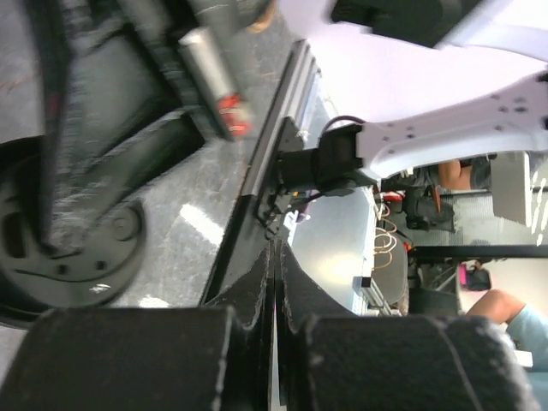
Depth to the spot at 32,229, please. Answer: 13.7 cm
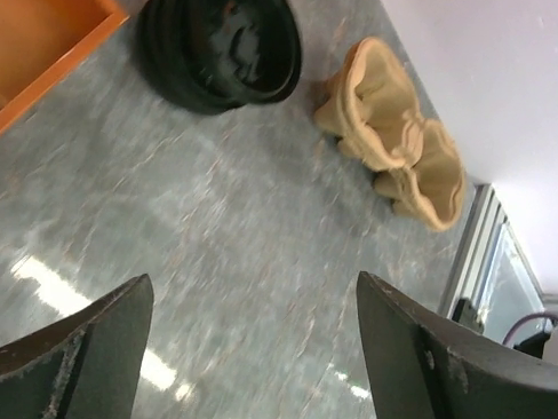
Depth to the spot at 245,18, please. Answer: 29.6 cm
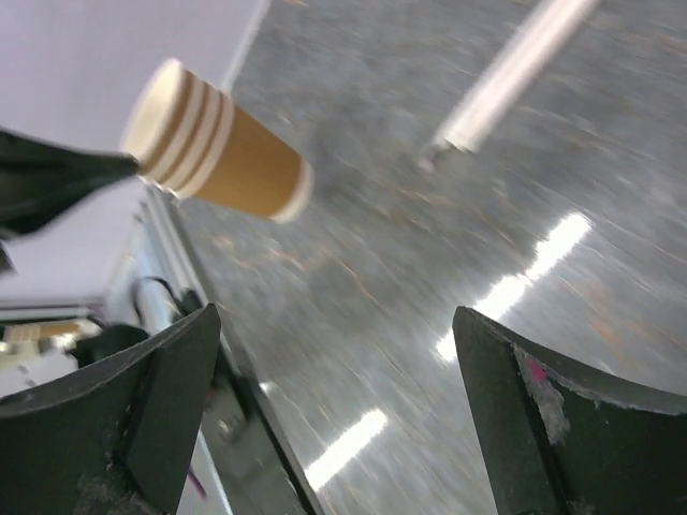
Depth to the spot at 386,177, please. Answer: 35.5 cm
